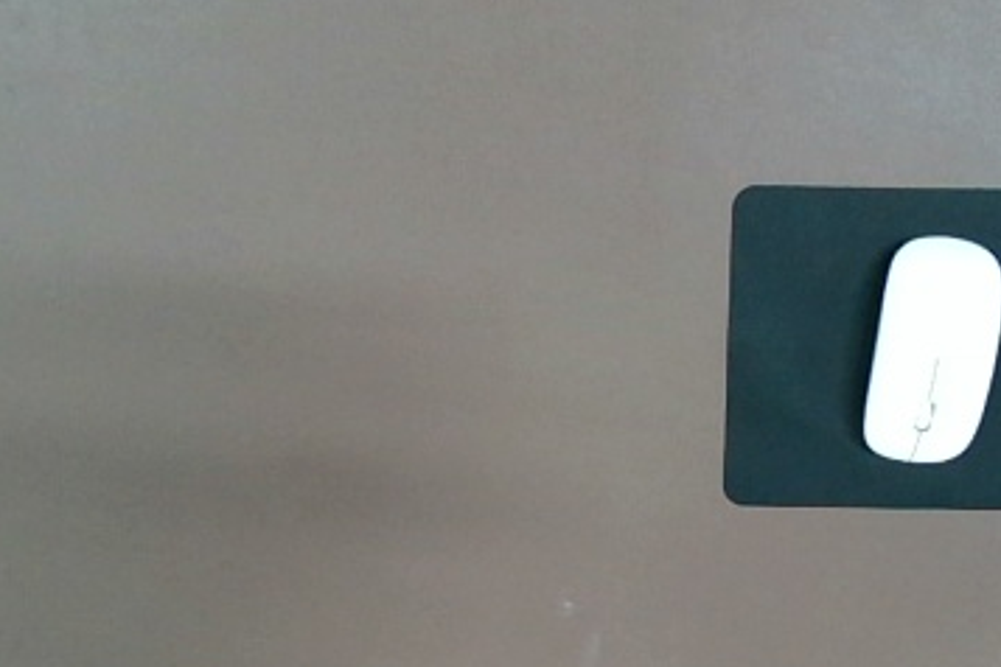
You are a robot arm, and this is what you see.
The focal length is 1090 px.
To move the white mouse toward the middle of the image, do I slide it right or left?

Left.

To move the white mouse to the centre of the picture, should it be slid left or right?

Left.

